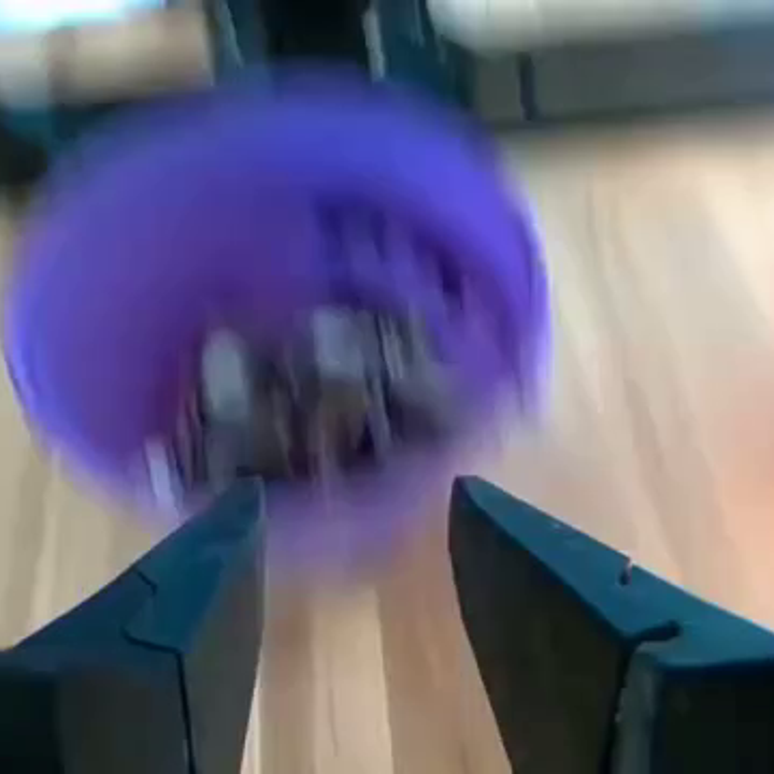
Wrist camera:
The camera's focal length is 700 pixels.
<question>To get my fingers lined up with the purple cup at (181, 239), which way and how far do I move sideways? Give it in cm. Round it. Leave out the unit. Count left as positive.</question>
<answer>5</answer>
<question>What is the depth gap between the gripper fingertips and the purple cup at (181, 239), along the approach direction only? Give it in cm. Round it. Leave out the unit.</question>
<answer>15</answer>
